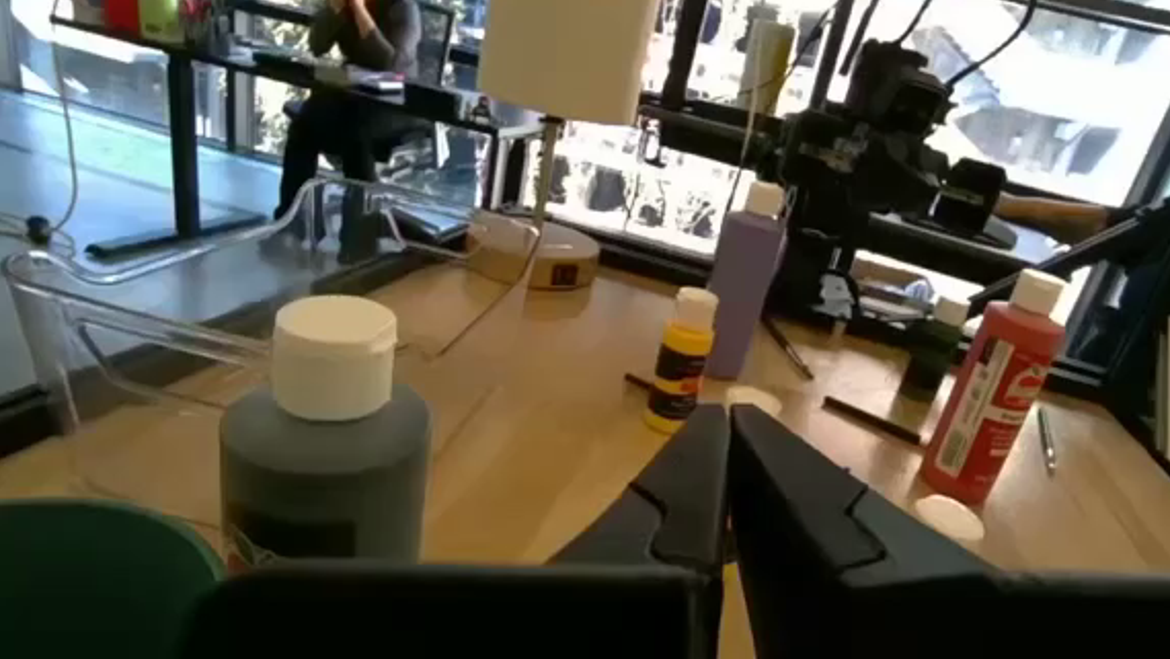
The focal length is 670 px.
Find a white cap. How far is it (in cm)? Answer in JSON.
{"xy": [333, 337], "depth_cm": 17.3}
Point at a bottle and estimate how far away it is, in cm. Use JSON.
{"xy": [1017, 341], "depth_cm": 42.0}
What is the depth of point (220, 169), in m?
3.413
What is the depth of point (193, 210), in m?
2.645
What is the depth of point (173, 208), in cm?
280.0
